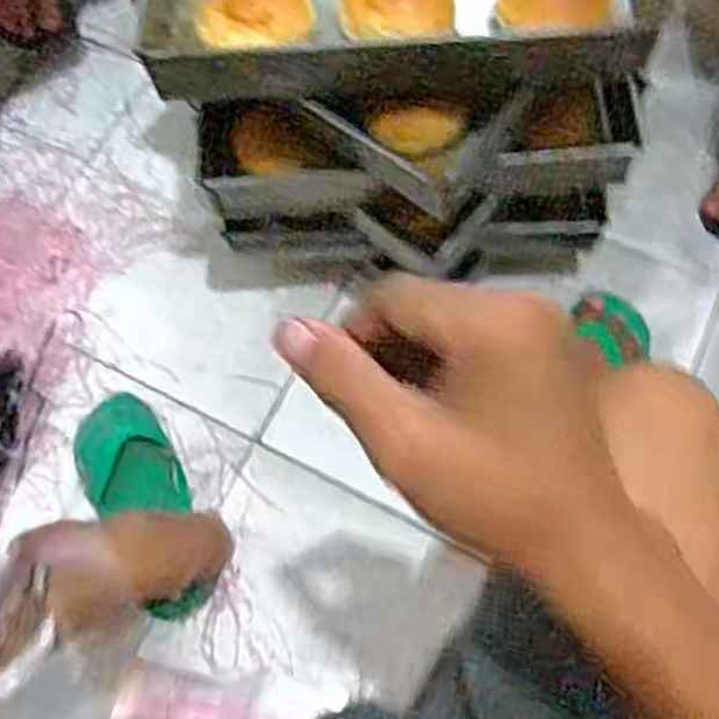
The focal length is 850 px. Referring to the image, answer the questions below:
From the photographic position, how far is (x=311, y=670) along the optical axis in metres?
0.880

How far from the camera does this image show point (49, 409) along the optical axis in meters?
1.013

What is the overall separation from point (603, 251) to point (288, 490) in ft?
1.577

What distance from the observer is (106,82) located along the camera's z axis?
1204 millimetres

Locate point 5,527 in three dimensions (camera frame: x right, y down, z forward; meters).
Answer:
(-0.398, 0.187, 0.971)

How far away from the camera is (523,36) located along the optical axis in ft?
2.310

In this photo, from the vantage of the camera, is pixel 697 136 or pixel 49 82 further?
pixel 49 82

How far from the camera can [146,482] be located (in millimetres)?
953

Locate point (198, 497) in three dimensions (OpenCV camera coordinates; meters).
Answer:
(-0.180, 0.151, 0.959)

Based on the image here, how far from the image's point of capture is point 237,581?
3.062ft

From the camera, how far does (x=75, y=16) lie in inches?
46.86

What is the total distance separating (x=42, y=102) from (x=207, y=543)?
712 mm

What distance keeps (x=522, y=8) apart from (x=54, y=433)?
2.308 ft

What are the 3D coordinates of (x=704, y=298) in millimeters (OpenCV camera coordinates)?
(412, -74, 1009)

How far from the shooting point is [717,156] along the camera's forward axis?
1.034 m

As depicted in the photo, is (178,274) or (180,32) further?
(178,274)

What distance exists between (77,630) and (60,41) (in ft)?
2.777

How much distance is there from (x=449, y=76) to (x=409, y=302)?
48.8cm

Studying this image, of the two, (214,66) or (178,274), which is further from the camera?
(178,274)

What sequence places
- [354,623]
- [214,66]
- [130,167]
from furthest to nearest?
[130,167], [354,623], [214,66]

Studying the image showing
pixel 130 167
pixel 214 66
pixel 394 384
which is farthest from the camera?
pixel 130 167

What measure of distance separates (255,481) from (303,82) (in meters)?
0.455

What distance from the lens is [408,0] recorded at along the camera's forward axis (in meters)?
0.695
